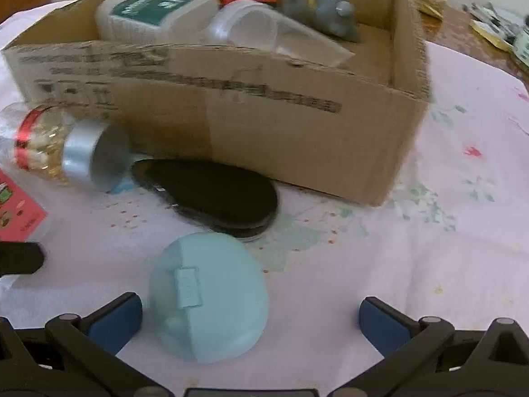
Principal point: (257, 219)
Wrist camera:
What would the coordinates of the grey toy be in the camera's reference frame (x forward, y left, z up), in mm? 240, -64, 177
